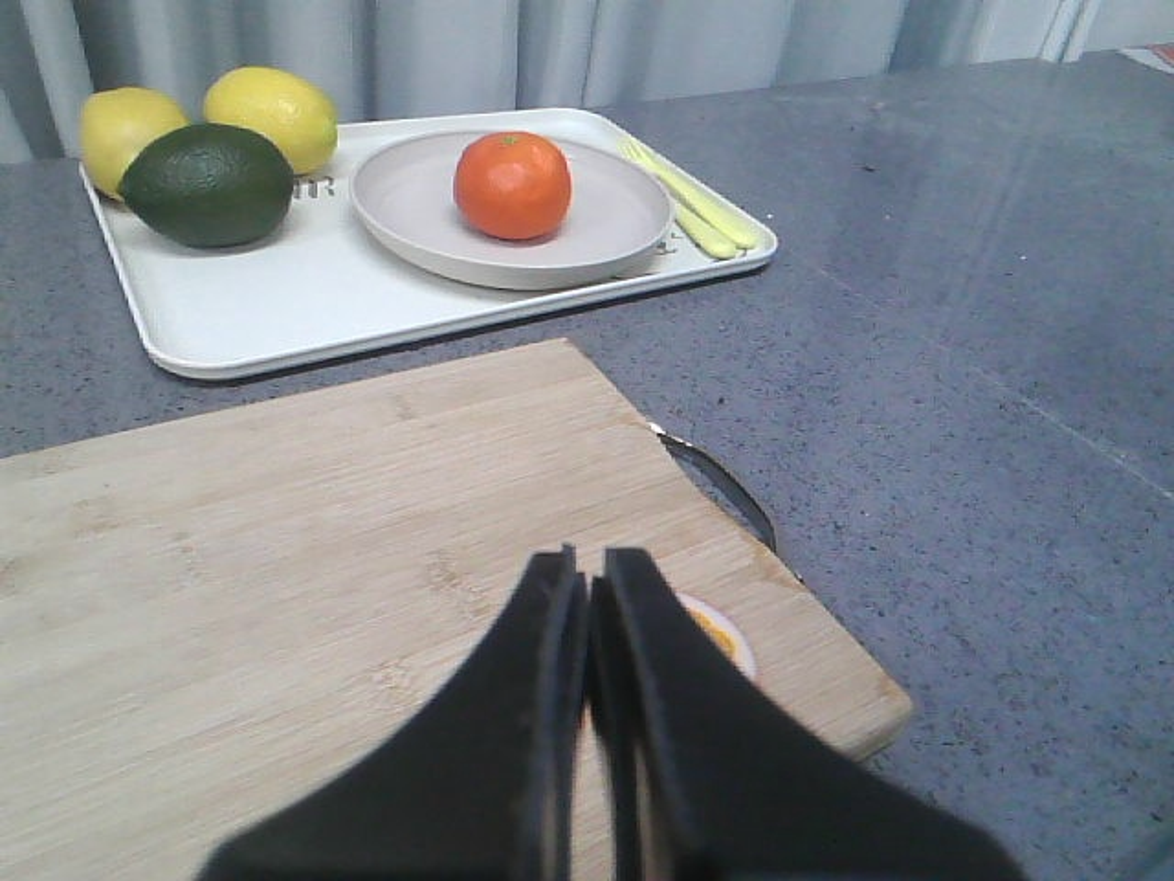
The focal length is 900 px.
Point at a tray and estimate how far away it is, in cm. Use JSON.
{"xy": [316, 294], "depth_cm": 48.7}
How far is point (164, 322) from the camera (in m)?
0.449
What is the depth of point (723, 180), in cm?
69.0
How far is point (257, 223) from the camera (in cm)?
49.7
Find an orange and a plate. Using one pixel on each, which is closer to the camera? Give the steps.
Orange: at (510, 182), depth ~ 51.8 cm
Plate: at (617, 221), depth ~ 60.0 cm
Comparison: 51.8 < 60.0
Answer: orange
